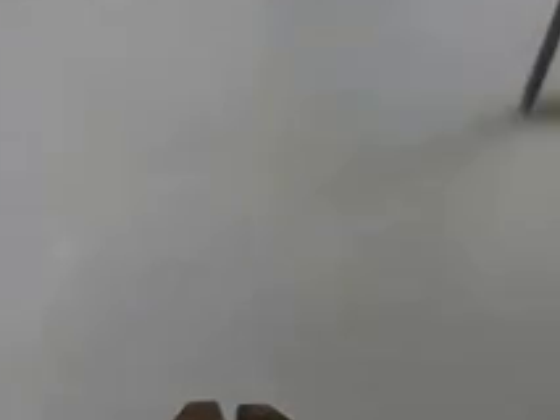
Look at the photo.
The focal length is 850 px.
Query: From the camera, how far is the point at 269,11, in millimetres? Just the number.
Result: 442
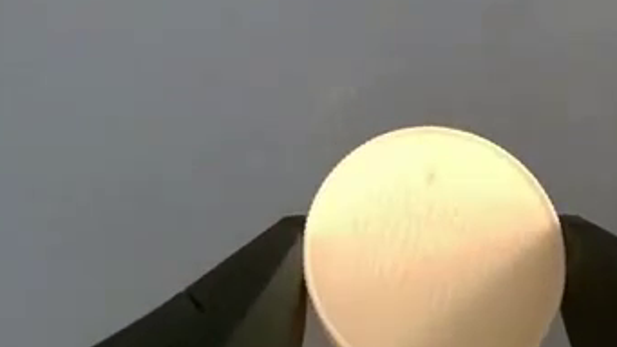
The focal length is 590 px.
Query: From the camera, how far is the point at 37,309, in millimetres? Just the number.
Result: 182
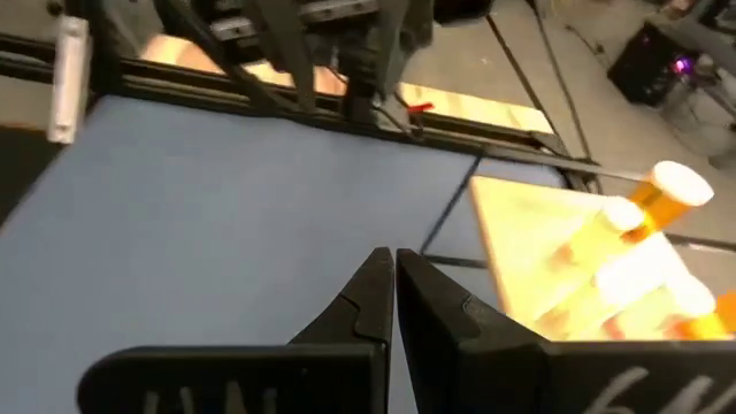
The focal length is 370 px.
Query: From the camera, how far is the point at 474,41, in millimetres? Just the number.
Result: 3177
